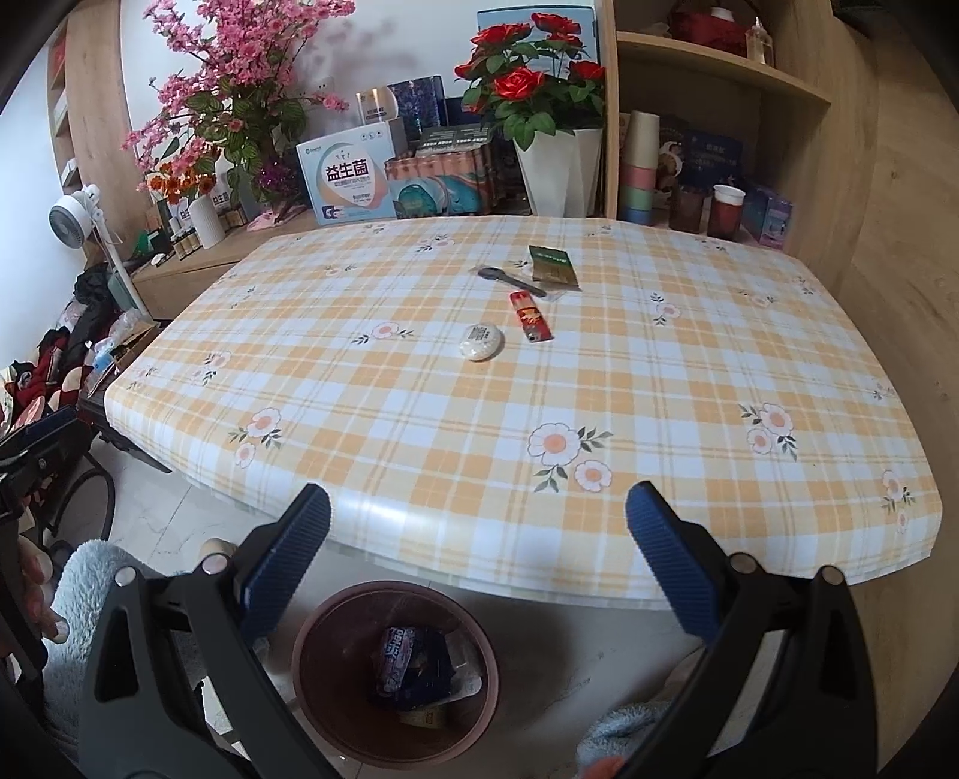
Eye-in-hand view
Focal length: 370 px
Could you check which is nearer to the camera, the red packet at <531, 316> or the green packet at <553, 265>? It's the red packet.
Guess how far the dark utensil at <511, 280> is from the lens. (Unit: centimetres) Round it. Maybe 44 cm.
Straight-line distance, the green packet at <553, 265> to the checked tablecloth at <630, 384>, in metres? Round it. Best guess: 0.20 m.
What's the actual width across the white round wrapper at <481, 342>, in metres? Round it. Around 0.04 m, I'd say.
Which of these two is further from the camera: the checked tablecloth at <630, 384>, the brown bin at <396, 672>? I'd go with the brown bin.
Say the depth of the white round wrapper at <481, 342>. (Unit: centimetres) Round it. It's 34 cm away.
